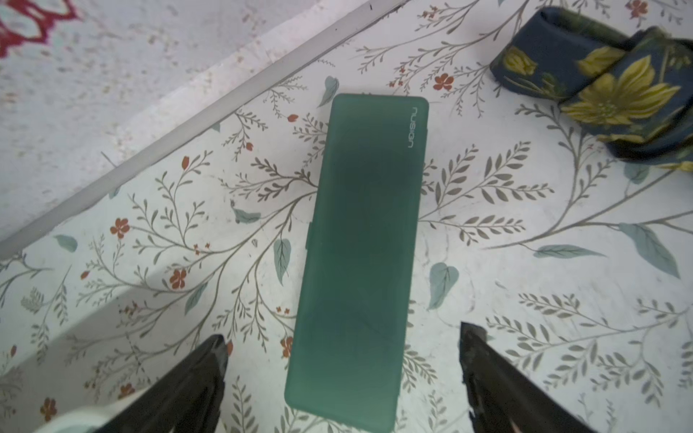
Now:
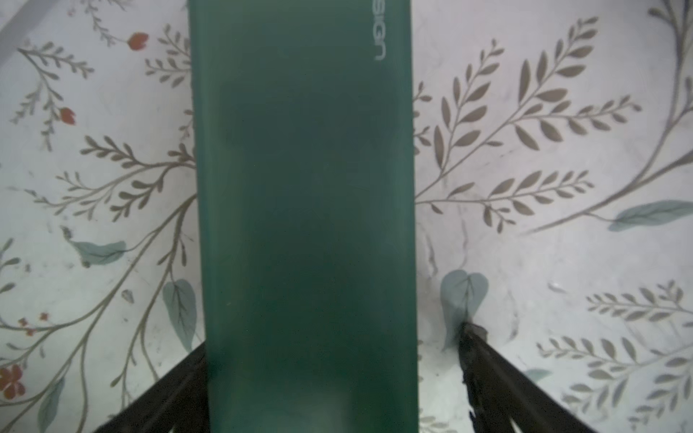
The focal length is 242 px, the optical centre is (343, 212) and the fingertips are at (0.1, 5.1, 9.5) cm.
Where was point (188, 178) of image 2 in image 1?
[302, 186]
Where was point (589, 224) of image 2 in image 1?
[522, 250]
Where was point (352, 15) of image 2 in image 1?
[399, 127]
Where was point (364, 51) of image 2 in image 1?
[402, 143]
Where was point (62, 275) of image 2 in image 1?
[223, 225]
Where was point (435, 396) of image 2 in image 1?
[419, 338]
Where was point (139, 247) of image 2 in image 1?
[267, 217]
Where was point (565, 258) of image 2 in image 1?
[506, 267]
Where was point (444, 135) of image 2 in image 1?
[441, 187]
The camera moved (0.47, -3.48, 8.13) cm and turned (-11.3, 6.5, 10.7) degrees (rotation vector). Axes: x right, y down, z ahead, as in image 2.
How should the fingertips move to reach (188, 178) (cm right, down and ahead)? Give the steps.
Same point in image 1: (302, 186)
Lens distortion: small
Corrected for the turn = (302, 186) rotated by (11.3, -6.5, -10.7) degrees = (262, 146)
Shift in x = 262 - 188 = 74 px
Pixels from centre = 262 - 343 = -81 px
Depth = (focal length · move right - pixels from centre · move ahead) / shift = (242 · 0.47 - (-81) · 8.13) / 74 = (113.74 - (-658.53)) / 74 = 772.27 / 74 = 10.4 cm
Right of the camera ≈ -6.7 cm
Down from the camera ≈ -1.3 cm
Offset = (right, down, depth) - fingertips = (-6.7, -1.3, 10.4) - (0.1, 5.1, 9.5) = (-6.8, -6.4, 0.9) cm
Between the fingers? no
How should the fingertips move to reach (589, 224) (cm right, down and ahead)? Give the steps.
Same point in image 1: (522, 250)
Lens distortion: small
Corrected for the turn = (522, 250) rotated by (11.3, -6.5, -10.7) degrees = (482, 172)
Shift in x = 482 - 589 = -107 px
Pixels from centre = 482 - 343 = 139 px
Depth = (focal length · move right - pixels from centre · move ahead) / shift = (242 · 0.47 - 139 · 8.13) / (-107) = (113.74 - 1130.07) / (-107) = -1016.33 / (-107) = 9.5 cm
Right of the camera = (x - centre x) · depth / focal length = (589 - 343) · 9.5 / 242 = 9.7 cm
Down from the camera = (y - centre y) · depth / focal length = (224 - 212) · 9.5 / 242 = 0.5 cm
Offset = (right, down, depth) - fingertips = (9.7, 0.5, 9.5) - (0.1, 5.1, 9.5) = (9.6, -4.6, 0.0) cm
Between the fingers? no
